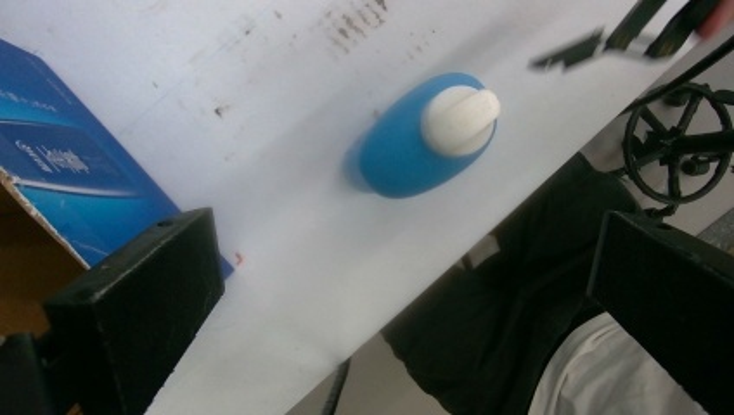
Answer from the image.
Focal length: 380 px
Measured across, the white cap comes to 3.3 cm.
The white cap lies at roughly 17.0 cm from the camera.
